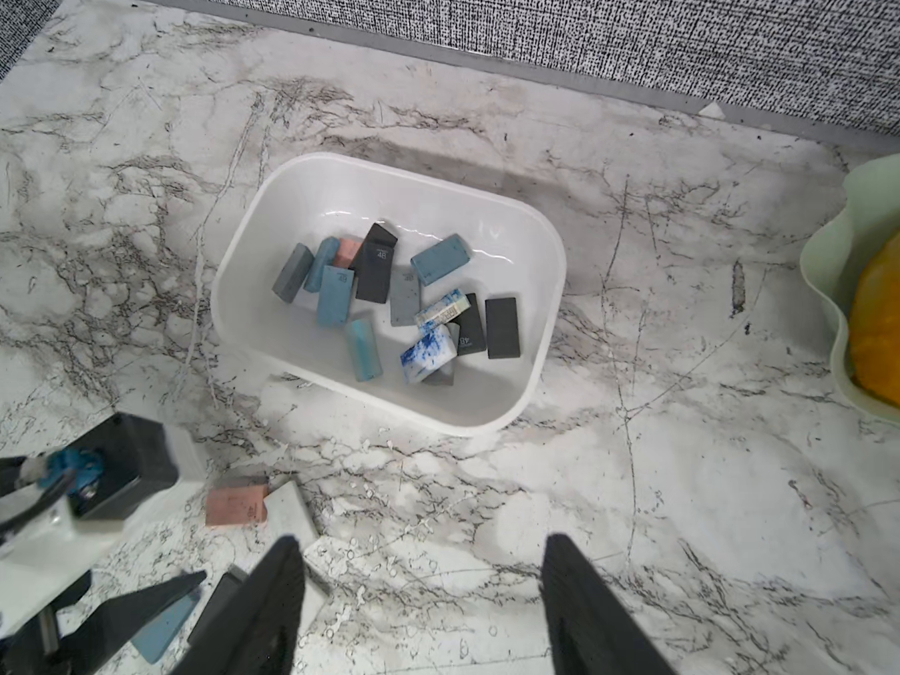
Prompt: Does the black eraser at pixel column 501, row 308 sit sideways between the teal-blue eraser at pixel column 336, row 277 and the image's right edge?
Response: yes

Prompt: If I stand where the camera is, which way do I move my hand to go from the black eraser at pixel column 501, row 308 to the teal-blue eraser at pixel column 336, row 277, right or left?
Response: left

